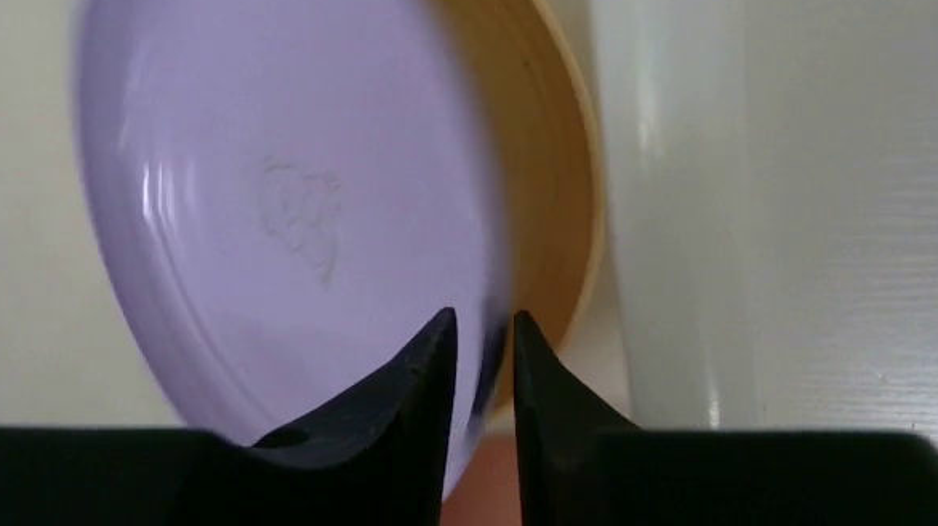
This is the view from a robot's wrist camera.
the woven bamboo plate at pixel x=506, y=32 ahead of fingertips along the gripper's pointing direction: 7.5 centimeters
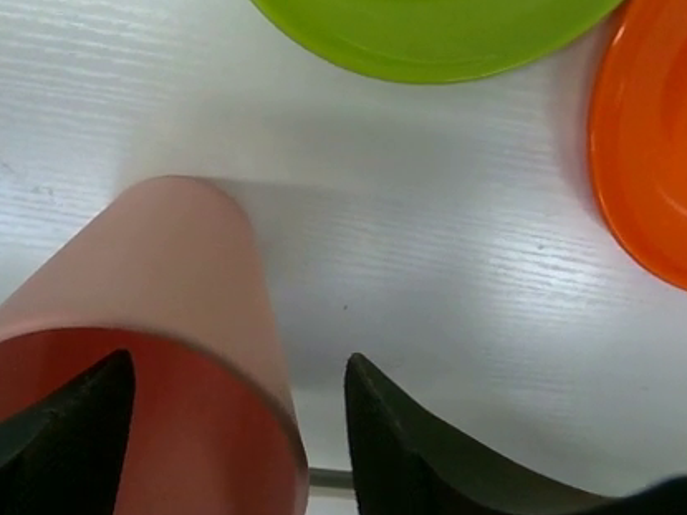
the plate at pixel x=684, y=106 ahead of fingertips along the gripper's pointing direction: 11.0 centimeters
